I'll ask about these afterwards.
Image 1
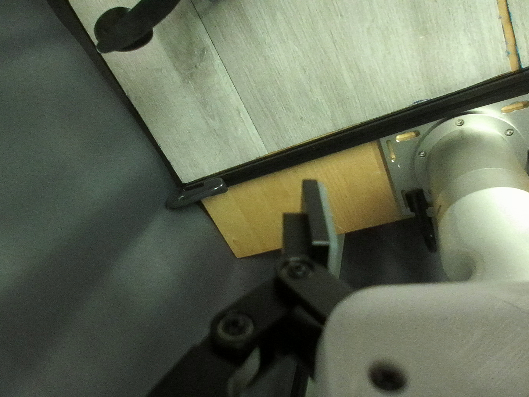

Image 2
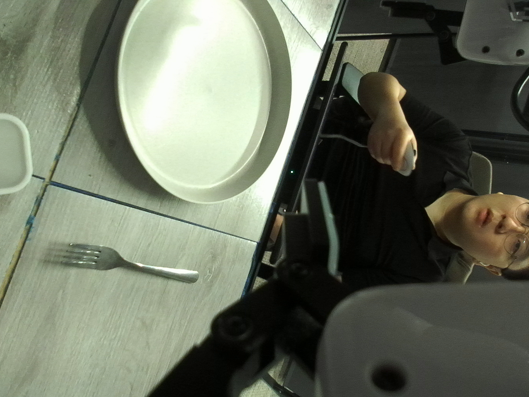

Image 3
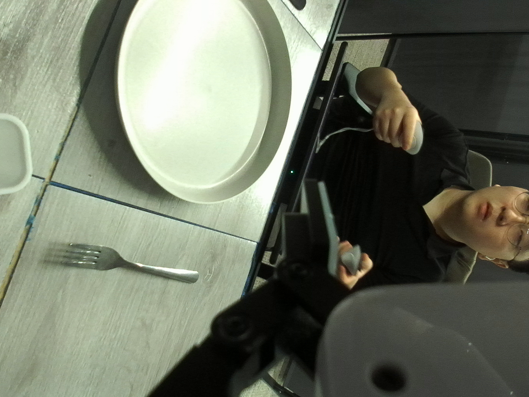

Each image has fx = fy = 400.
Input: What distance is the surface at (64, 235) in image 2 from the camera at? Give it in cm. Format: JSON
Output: {"value_cm": 36.3}
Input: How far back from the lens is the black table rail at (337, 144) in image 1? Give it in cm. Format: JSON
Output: {"value_cm": 52.1}
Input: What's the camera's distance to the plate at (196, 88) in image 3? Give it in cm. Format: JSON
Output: {"value_cm": 44.1}
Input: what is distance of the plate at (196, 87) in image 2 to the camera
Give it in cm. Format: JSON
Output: {"value_cm": 44.0}
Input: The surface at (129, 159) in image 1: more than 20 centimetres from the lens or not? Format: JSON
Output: {"value": true}
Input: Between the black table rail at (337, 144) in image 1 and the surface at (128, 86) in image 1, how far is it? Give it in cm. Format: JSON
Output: {"value_cm": 30.5}
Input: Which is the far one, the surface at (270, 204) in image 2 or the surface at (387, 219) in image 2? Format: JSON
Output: {"value": "surface at (387, 219) in image 2"}
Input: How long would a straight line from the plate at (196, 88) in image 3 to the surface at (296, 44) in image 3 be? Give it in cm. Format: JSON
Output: {"value_cm": 19.4}
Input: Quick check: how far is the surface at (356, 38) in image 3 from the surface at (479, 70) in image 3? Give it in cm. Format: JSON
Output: {"value_cm": 89.1}
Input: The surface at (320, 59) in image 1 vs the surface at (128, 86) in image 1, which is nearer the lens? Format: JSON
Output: {"value": "surface at (320, 59) in image 1"}
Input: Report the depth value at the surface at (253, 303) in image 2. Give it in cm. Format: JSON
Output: {"value_cm": 10.2}
